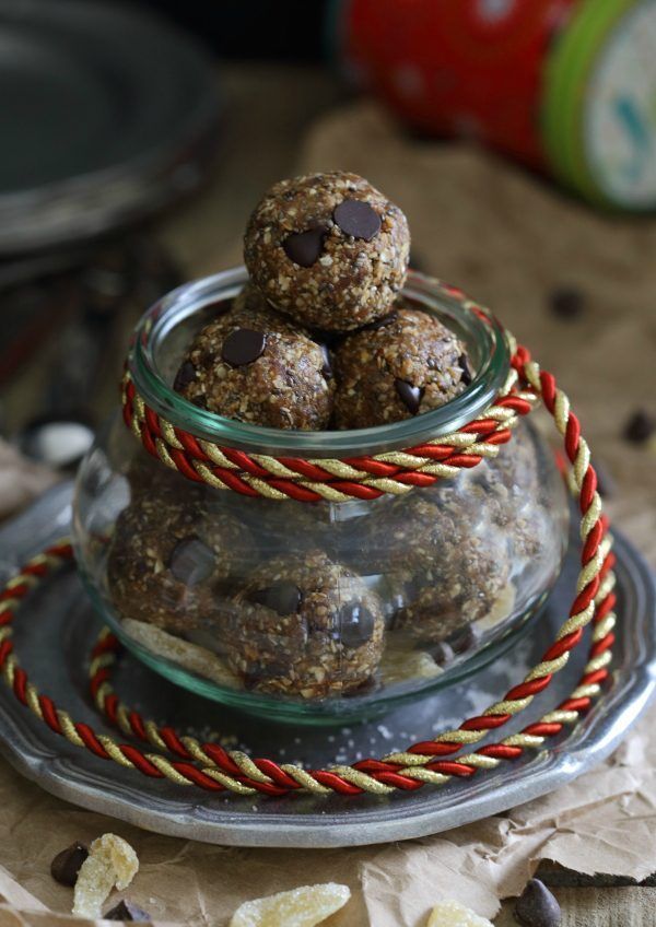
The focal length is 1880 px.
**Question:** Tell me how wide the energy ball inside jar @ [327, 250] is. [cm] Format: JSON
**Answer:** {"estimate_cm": 3.5}

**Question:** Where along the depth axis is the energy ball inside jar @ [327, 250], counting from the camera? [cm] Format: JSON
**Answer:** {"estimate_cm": 40.4}

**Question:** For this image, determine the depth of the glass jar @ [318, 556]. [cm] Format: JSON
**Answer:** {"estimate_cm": 40.7}

